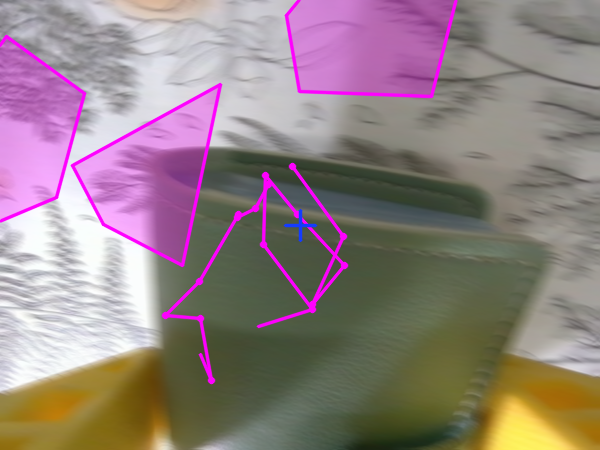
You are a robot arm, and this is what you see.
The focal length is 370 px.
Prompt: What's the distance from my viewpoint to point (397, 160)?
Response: 9.4 centimetres

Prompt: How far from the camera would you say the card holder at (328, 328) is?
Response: 6.0 centimetres

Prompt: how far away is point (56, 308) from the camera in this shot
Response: 13.3 centimetres

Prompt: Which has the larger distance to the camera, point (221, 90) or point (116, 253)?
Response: point (116, 253)

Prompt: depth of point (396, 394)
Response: 6.4 centimetres

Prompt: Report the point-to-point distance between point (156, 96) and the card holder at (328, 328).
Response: 8.0 centimetres

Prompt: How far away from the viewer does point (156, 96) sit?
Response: 10.0 centimetres

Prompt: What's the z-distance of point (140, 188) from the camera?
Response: 11.1 centimetres

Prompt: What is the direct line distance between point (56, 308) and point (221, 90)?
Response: 10.3 centimetres

